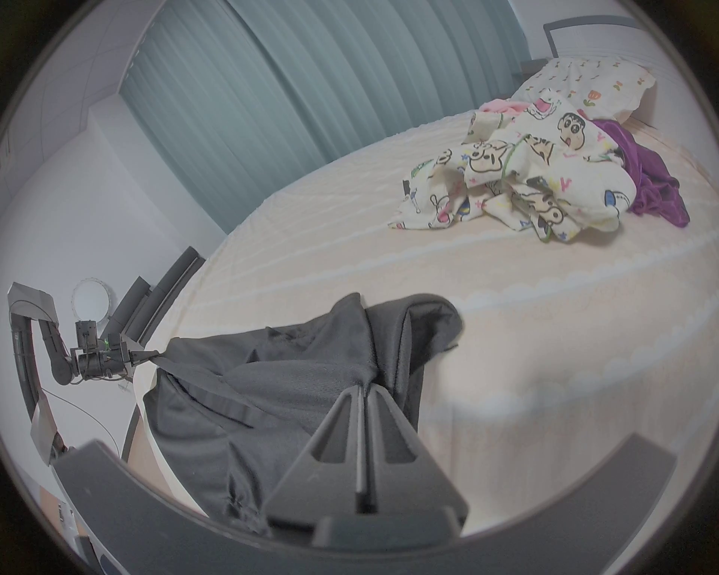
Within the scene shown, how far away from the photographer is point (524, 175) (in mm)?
133

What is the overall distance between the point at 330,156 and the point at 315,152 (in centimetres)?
13.1

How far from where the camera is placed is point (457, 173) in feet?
0.581

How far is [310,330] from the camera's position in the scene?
0.189m

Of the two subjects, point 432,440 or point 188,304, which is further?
point 188,304

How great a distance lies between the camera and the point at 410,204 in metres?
0.268

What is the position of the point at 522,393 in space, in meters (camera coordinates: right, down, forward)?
(0.099, 0.065, 0.087)

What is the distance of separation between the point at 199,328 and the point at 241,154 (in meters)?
1.863

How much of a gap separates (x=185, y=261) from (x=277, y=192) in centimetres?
149.0

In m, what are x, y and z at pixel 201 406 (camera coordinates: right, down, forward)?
(-0.202, 0.153, 0.181)

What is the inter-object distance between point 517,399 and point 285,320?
0.796 feet

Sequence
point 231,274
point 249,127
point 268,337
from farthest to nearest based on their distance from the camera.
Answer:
1. point 249,127
2. point 231,274
3. point 268,337

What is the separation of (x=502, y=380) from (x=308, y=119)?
5.761ft

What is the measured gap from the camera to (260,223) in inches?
29.22

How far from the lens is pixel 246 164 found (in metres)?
1.501

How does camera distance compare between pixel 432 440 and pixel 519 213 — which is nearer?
pixel 432 440

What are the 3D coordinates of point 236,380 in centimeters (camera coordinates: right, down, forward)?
(-13.0, 9.8, 17.2)

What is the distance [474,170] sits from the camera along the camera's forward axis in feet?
0.518

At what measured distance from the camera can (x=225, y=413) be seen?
0.165 meters

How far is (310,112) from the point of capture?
110.9cm

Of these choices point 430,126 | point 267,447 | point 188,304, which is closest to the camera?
point 267,447

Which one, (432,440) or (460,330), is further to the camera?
(460,330)

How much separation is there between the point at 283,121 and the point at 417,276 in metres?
1.765
